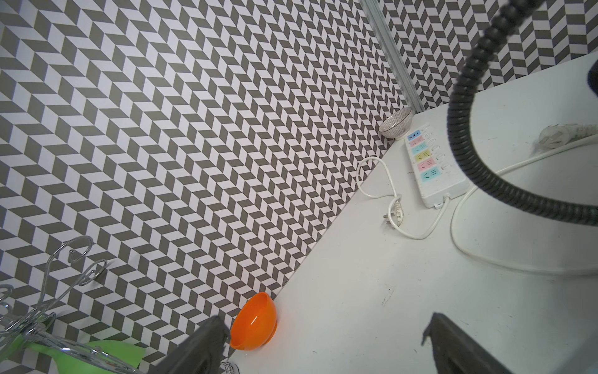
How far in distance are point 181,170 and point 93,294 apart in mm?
266

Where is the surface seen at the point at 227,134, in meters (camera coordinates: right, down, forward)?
(-0.198, -0.135, 0.490)

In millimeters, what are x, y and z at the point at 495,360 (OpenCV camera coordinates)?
(55, 46, 63)

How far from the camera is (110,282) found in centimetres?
40.6

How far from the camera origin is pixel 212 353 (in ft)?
0.271

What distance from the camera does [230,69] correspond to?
1.585 ft

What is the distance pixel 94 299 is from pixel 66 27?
45.0 cm

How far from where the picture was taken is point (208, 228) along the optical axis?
48.4 centimetres

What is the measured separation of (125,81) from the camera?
0.395m

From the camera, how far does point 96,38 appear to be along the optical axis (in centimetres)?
37.1

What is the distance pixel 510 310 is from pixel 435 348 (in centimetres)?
22.2

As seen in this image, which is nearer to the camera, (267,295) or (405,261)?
(405,261)

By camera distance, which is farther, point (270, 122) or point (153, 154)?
point (270, 122)

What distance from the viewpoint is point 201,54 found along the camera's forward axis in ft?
1.483

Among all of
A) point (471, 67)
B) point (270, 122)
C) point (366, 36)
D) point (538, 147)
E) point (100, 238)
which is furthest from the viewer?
point (366, 36)

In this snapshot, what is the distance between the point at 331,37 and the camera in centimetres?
61.5

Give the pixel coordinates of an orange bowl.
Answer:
[254, 320]

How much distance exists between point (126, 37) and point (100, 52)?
0.051 meters
